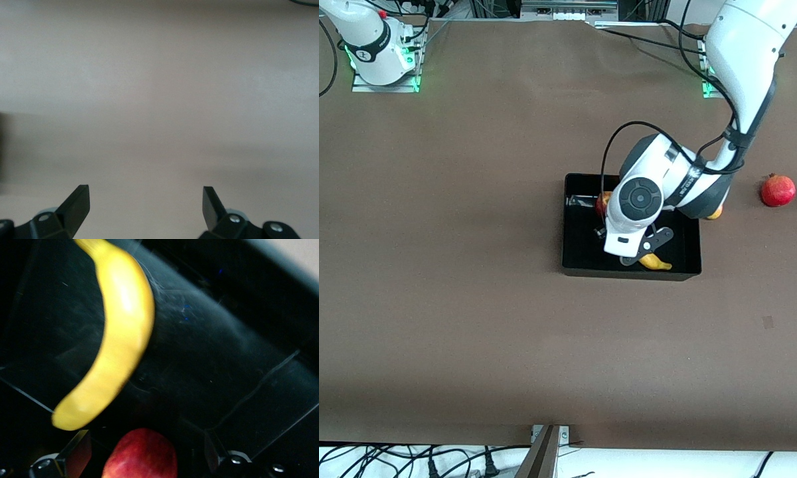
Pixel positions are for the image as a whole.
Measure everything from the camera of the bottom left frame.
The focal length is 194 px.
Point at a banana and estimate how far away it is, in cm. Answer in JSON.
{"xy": [113, 341], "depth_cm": 15.2}
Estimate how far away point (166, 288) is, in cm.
17.0
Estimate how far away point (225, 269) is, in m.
0.16
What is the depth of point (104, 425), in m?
0.23
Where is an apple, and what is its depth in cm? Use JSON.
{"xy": [140, 454], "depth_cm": 17.2}
